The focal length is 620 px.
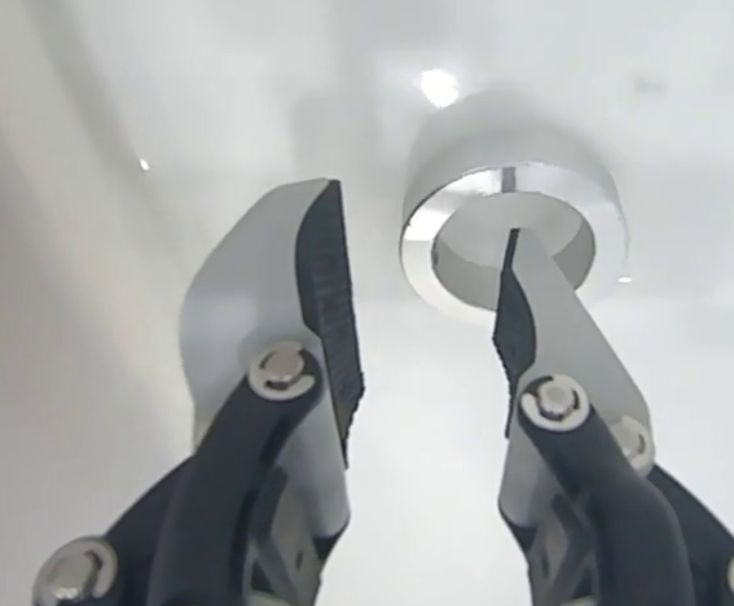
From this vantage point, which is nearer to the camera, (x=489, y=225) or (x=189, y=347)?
(x=189, y=347)

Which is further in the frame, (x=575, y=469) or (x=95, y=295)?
(x=95, y=295)

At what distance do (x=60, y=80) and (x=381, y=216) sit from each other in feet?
0.241

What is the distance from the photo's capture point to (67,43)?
0.401ft

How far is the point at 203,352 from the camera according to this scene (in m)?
0.099

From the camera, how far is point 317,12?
0.112 m

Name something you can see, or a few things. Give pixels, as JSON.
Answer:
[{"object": "small metal ring", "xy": [562, 179]}]

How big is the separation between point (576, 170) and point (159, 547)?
9.9 centimetres

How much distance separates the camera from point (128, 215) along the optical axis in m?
0.153

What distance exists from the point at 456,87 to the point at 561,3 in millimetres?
25

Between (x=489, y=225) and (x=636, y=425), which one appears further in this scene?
(x=489, y=225)

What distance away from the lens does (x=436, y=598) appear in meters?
0.327

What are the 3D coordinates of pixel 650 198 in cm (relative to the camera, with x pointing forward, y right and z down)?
(13.3, 6.4, -2.3)

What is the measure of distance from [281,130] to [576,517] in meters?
0.095

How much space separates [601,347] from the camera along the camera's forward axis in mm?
98

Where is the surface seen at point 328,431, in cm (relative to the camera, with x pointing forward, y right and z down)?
(9.1, -0.5, 1.8)

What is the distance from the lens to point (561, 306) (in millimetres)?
106

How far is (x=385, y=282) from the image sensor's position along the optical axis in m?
0.162
